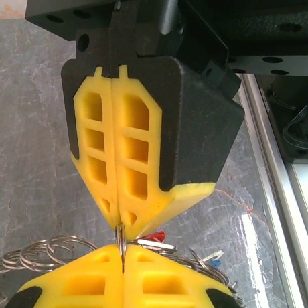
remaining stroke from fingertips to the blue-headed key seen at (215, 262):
11.4 cm
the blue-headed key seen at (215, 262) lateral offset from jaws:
8.7 cm to the right
